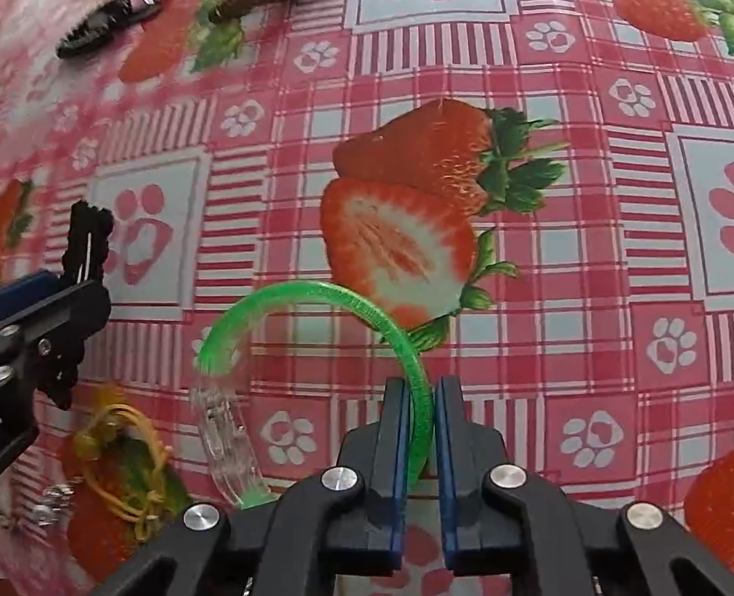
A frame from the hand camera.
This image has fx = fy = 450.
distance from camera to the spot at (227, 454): 0.143 meters
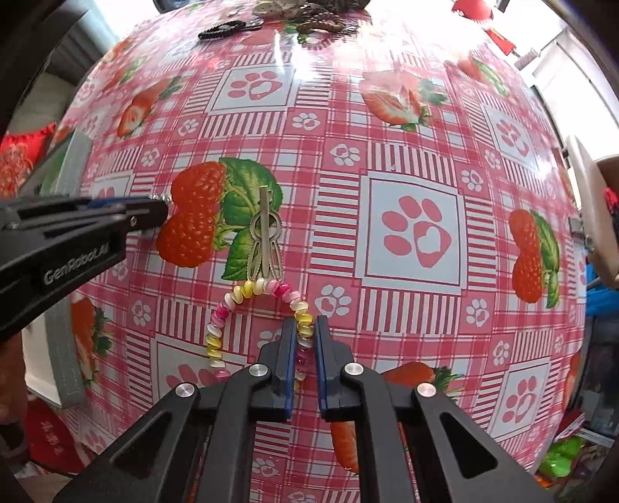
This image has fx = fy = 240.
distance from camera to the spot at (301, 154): 0.147 meters
